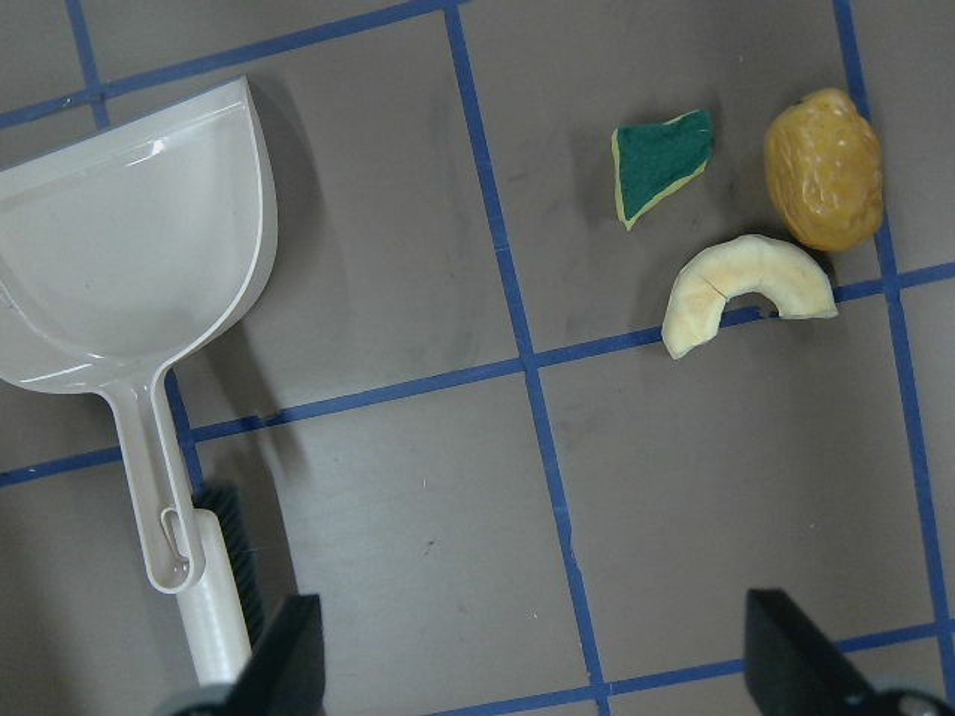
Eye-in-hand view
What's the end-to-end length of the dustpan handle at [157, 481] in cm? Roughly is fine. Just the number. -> 13
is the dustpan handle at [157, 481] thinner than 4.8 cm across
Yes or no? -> yes
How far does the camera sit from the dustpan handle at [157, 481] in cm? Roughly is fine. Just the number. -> 41
